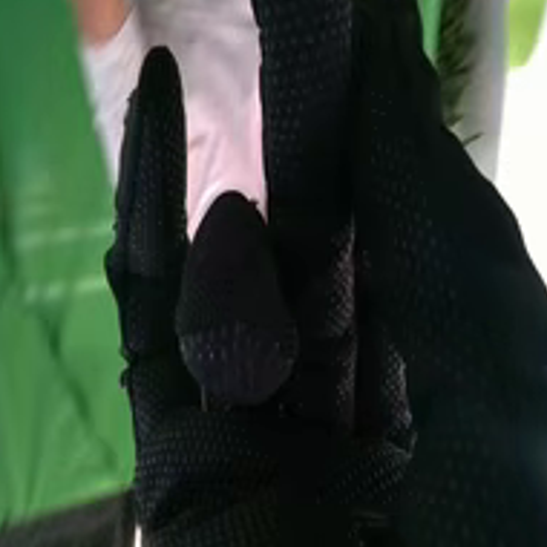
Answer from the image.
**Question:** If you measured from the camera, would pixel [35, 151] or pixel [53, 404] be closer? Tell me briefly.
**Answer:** Pixel [35, 151], it seems.

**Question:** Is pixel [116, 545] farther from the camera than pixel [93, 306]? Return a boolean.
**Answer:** True

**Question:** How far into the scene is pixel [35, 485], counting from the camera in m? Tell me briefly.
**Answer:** Roughly 1.263 metres.

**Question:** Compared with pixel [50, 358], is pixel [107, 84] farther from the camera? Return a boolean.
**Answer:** False

